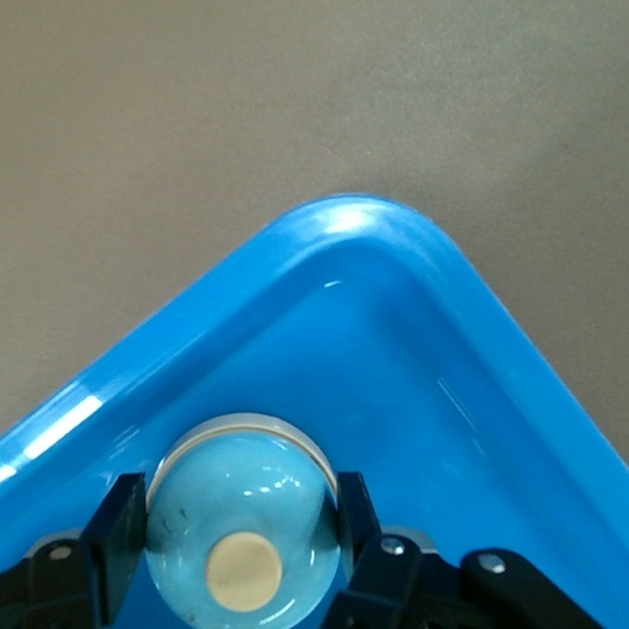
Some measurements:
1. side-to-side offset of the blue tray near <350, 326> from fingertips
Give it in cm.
right by 3.7 centimeters
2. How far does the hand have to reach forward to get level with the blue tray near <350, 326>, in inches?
0.8 inches
